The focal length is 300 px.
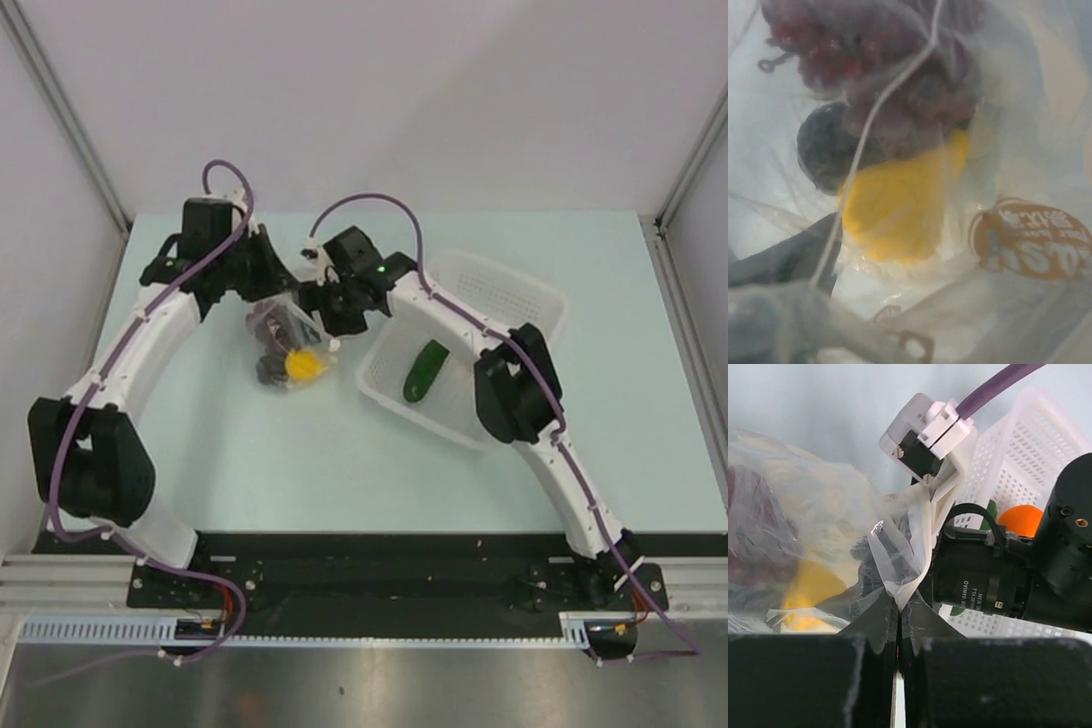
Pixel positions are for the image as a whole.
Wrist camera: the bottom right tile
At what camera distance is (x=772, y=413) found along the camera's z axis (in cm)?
28.3

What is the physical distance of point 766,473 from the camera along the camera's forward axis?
0.261 meters

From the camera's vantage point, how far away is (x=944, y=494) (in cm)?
15.4

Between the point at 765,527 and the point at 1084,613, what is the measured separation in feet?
0.816

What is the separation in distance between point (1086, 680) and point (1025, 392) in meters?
0.387

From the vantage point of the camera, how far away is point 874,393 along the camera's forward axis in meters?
0.345

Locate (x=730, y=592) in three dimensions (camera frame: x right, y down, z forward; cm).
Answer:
(-15.2, 3.9, 24.4)

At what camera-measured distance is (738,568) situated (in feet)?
0.807

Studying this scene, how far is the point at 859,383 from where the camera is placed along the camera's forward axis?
33.4cm

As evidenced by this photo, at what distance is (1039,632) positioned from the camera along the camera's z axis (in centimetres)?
46.8

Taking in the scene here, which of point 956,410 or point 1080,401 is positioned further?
point 1080,401

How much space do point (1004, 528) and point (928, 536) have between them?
0.068 m

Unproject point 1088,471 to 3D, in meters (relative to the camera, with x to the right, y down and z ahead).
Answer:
(0.093, -0.039, 0.155)

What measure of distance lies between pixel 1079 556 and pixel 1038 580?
38 mm

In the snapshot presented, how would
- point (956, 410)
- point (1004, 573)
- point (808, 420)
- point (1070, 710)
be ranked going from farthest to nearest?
point (808, 420) > point (1004, 573) > point (956, 410) > point (1070, 710)

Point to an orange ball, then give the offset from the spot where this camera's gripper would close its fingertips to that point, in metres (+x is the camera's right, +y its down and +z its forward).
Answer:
[1020,519], offset (0.165, -0.056, 0.282)

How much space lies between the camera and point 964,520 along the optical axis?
0.348 m

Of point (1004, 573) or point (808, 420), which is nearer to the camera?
point (1004, 573)
